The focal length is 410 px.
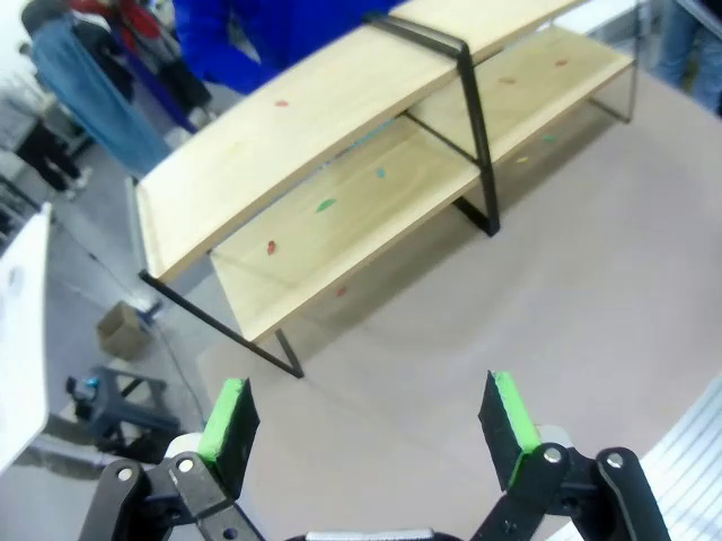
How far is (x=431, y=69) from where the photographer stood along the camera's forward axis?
1.310ft

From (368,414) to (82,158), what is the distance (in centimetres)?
483.4

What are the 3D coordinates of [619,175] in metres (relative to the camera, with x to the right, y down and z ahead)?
(0.474, -0.188, 0.637)

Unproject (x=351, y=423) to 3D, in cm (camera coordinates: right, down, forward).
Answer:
(-1.7, 22.3, 59.9)

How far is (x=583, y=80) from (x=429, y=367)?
0.538 meters

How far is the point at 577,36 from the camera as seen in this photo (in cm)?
62.2

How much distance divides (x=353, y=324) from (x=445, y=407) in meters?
0.208

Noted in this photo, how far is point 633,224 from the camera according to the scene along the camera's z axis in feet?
1.927

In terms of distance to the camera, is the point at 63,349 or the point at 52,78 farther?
the point at 63,349

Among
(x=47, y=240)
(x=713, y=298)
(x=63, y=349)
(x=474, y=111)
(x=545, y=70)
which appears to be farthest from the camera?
(x=63, y=349)

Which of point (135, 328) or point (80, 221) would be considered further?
point (80, 221)

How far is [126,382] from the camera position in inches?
73.34

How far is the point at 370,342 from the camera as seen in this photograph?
2.146ft

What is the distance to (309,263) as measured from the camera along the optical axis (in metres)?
0.562

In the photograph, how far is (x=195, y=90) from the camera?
2.670 m

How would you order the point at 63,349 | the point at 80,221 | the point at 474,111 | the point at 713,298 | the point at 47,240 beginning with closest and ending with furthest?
the point at 474,111 < the point at 713,298 < the point at 47,240 < the point at 63,349 < the point at 80,221

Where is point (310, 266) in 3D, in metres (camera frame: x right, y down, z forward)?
(-0.071, -0.014, 0.559)

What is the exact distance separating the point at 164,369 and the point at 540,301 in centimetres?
189.9

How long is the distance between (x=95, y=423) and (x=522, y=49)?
195.2 centimetres

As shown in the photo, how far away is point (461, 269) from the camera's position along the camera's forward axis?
66.0 cm

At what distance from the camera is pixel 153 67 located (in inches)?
92.77

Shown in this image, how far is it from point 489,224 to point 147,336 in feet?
6.460

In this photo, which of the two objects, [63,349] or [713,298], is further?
[63,349]
